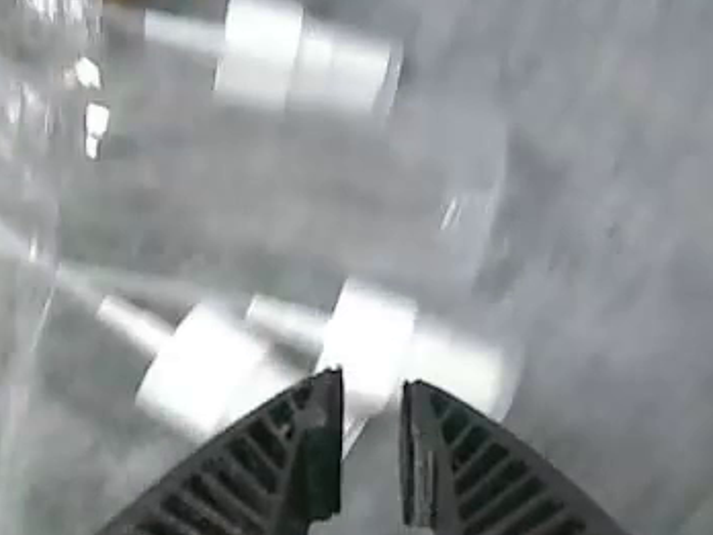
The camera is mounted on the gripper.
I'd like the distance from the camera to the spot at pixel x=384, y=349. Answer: Approximately 0.203 metres
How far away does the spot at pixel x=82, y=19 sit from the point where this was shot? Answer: Approximately 0.228 metres
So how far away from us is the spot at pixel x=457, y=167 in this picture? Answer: Approximately 0.222 metres
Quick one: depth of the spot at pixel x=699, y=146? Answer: Approximately 0.229 metres
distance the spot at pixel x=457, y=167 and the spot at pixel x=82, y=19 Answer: Approximately 0.096 metres
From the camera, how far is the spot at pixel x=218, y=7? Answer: Approximately 0.235 metres
